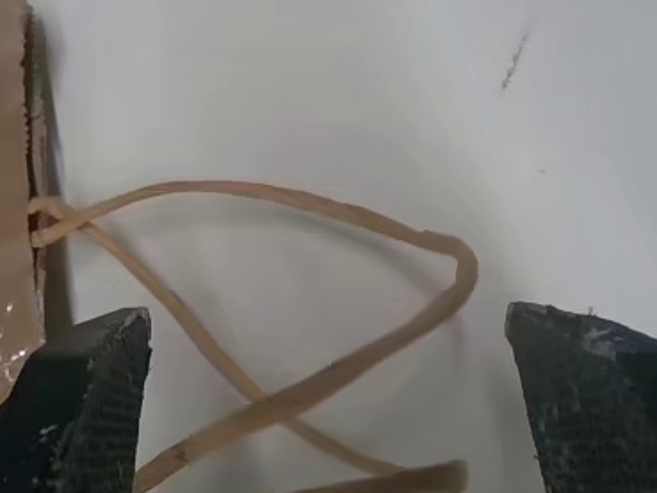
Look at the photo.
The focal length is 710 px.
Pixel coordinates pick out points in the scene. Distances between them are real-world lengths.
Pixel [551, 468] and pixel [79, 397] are 6.0 cm apart.
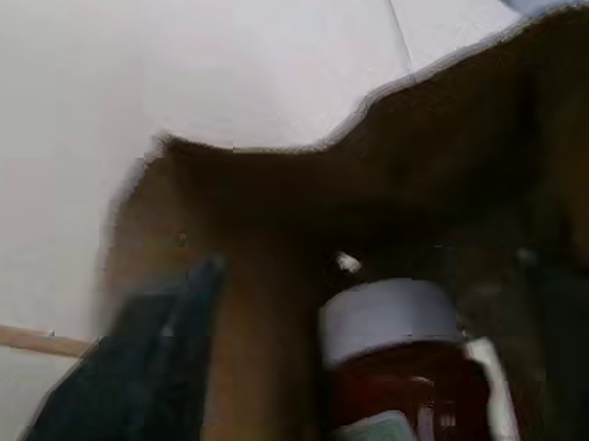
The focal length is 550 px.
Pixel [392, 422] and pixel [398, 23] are 43.7 cm apart.
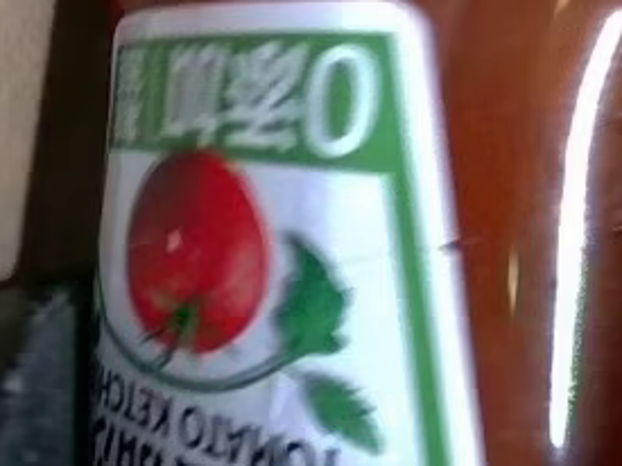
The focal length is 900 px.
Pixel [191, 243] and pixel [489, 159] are 2.4 cm apart.
